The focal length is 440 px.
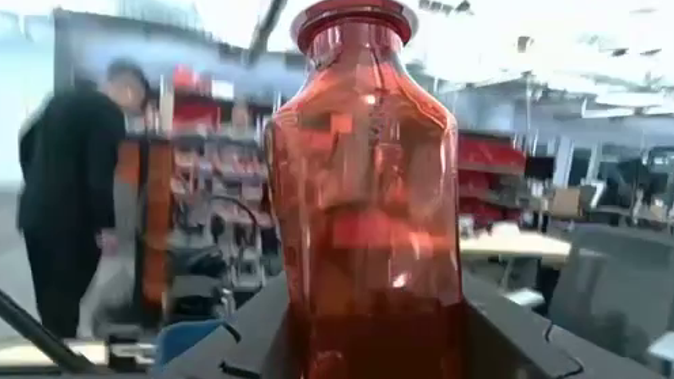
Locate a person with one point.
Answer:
[74,199]

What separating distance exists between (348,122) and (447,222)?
0.027 meters

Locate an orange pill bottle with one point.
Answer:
(363, 211)

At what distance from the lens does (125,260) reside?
8.264ft

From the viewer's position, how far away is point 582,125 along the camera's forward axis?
14.072ft

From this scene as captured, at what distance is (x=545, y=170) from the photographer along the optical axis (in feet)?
13.973

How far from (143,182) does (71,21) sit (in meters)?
2.299

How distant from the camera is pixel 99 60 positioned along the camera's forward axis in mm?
3805

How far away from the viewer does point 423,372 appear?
0.082 meters

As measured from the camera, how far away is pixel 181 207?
2.412 m

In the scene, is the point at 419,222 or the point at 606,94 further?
the point at 606,94

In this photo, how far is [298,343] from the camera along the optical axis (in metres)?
0.083

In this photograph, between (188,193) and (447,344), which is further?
(188,193)

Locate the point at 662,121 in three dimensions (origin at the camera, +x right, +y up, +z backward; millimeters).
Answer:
(2991, 622, -4133)

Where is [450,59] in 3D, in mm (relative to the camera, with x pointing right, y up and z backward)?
(1114, 1281, -4440)

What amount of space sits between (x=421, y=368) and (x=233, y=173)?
2.402m

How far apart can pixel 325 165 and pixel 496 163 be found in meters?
4.456

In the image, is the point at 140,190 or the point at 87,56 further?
the point at 87,56

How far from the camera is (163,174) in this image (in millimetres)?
2433
